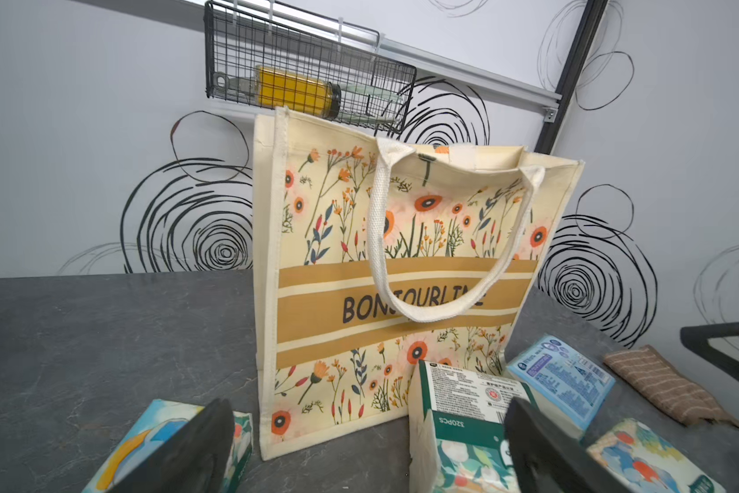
Q: Is the separation between the canvas bag @ (408, 284) and the tool tip below 500 mm?
A: yes
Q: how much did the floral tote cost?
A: Can't tell from a photo.
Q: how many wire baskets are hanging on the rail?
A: There is one wire basket on the rail.
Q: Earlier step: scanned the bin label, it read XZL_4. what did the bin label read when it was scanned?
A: It read XZL_4.
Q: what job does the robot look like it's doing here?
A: It looks like it's packing the items on the table into the tote bag, or unpacking them from it.
